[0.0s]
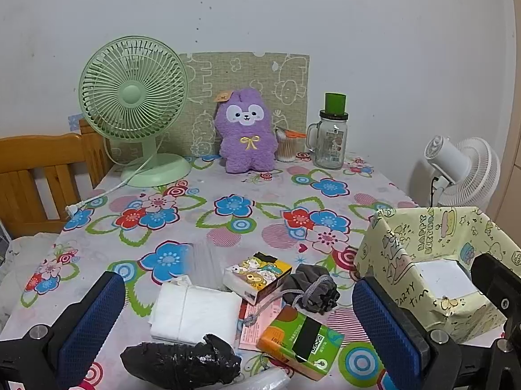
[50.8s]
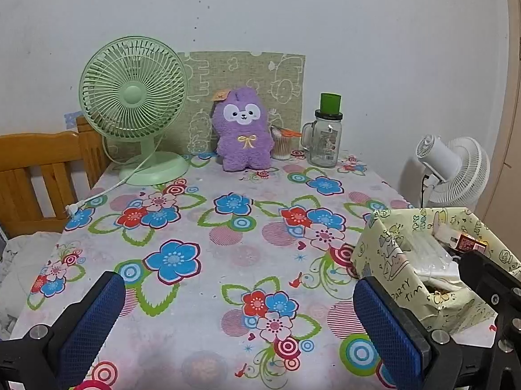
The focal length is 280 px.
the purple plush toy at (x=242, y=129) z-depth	644 mm
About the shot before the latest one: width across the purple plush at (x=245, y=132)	126 mm
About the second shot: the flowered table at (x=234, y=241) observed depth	432 mm
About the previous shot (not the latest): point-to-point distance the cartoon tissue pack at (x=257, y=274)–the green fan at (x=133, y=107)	373 mm
